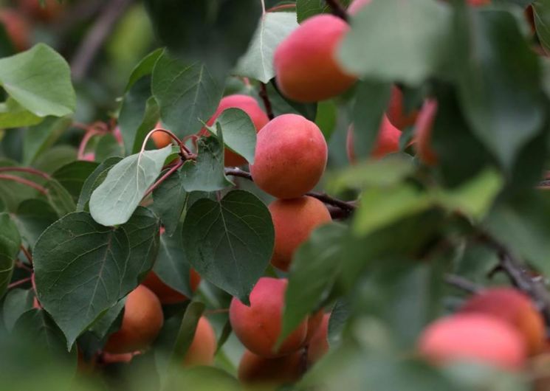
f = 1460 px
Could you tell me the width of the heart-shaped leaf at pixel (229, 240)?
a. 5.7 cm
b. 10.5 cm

a

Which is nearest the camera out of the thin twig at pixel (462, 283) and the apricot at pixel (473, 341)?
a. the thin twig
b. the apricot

b

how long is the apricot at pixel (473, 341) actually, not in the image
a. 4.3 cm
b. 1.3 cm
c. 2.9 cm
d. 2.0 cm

a

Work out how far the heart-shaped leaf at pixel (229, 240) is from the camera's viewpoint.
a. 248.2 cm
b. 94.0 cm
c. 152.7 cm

b

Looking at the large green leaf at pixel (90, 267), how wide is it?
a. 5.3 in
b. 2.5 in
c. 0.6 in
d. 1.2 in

b

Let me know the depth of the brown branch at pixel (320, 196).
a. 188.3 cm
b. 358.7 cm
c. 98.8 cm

c

